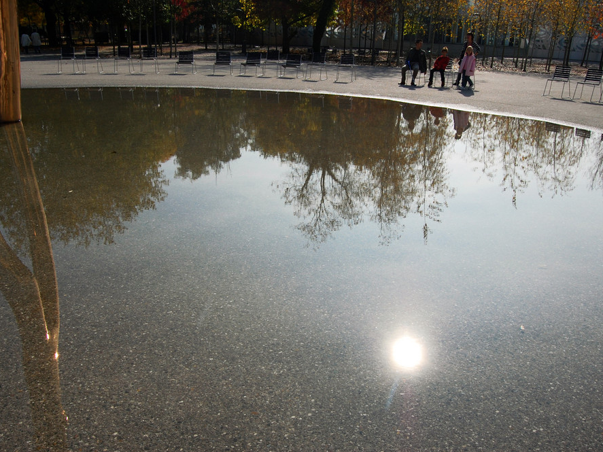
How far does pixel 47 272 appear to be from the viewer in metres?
4.67

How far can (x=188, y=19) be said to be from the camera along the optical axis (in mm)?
50769

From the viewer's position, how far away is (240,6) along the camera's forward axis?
4055cm

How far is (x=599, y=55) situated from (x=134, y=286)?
47.7 metres

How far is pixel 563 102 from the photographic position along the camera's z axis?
16.4m

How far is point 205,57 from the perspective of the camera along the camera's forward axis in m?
33.4

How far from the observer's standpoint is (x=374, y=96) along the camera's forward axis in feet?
56.0

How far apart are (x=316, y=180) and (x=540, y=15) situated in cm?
3054

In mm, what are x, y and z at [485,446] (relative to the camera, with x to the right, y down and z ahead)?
(1008, 1213, 2818)

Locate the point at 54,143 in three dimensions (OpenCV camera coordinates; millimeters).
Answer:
(-4464, -1489, 9366)

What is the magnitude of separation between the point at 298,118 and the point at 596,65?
108 ft

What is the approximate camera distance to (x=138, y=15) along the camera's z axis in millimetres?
36053

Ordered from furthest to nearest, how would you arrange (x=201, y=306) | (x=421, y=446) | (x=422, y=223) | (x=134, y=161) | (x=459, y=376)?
1. (x=134, y=161)
2. (x=422, y=223)
3. (x=201, y=306)
4. (x=459, y=376)
5. (x=421, y=446)

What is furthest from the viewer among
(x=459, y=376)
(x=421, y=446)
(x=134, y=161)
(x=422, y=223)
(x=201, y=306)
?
(x=134, y=161)

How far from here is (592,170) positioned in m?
8.77

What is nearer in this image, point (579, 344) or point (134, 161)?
point (579, 344)

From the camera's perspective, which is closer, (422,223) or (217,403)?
(217,403)

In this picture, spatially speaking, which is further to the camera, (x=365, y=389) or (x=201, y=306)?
(x=201, y=306)

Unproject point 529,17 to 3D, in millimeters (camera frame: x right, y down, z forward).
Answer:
(13965, -12758, 31345)

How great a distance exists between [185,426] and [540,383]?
226 centimetres

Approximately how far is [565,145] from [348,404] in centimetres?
947

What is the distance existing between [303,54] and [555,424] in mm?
35598

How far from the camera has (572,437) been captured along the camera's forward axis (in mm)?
2897
